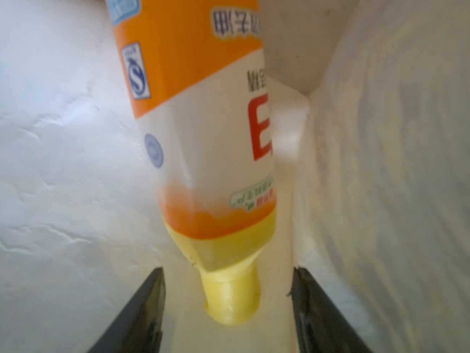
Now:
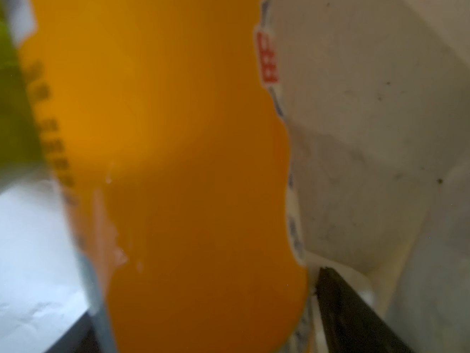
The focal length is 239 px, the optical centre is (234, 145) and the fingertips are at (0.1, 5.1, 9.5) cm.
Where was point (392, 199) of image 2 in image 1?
[324, 34]
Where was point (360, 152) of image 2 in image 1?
out of view
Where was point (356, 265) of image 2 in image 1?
[299, 89]
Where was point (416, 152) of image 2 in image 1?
out of view
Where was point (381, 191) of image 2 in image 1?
[317, 27]
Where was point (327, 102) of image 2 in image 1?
out of view
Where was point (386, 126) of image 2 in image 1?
out of view
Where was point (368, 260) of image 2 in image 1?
[306, 87]
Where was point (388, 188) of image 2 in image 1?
[321, 24]
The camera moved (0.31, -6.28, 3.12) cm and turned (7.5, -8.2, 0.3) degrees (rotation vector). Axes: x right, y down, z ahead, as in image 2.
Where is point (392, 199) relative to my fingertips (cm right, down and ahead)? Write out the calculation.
Match in image 1: (324, 34)
Lens distortion: small, but non-square pixels can throw off triangulation
Depth by eye ≈ 10.3 cm
Right of the camera = (x - centre x) × depth / focal length = (392 - 234) × 10.3 / 239 = 6.8 cm
Down from the camera = (y - centre y) × depth / focal length = (199 - 145) × 10.3 / 239 = 2.3 cm
From the fingertips = (right, down, depth) - fingertips = (6.8, 2.3, 10.3) - (0.1, 5.1, 9.5) = (6.7, -2.8, 0.8) cm
If I closed now, would that point be between the fingertips? no
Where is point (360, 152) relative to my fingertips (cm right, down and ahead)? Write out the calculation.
Match in image 1: out of view, so can't triangulate
Depth by eye ≈ 9.9 cm
Right of the camera = (x - centre x) × depth / focal length = (360 - 234) × 9.9 / 239 = 5.2 cm
Down from the camera = (y - centre y) × depth / focal length = (152 - 145) × 9.9 / 239 = 0.3 cm
From the fingertips = (right, down, depth) - fingertips = (5.2, 0.3, 9.9) - (0.1, 5.1, 9.5) = (5.1, -4.8, 0.4) cm
If I closed now, would that point be between the fingertips? no
